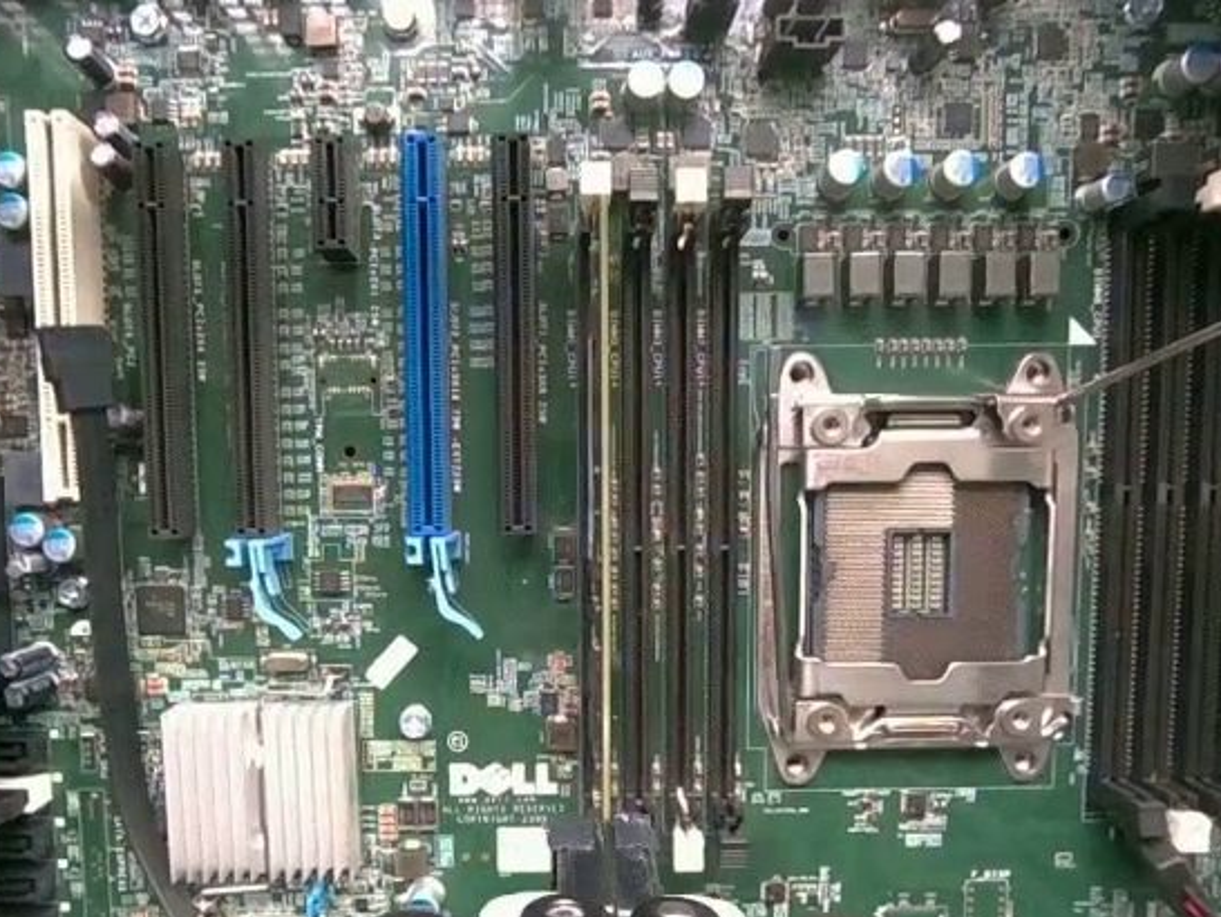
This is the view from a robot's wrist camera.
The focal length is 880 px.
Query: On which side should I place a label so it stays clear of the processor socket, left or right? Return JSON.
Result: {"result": "left"}
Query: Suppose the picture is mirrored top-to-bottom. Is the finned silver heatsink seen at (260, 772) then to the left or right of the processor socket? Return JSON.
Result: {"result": "left"}
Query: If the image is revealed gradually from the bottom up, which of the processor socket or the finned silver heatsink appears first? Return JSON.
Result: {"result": "the finned silver heatsink"}
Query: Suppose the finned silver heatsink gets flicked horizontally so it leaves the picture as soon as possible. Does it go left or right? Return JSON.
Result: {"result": "left"}
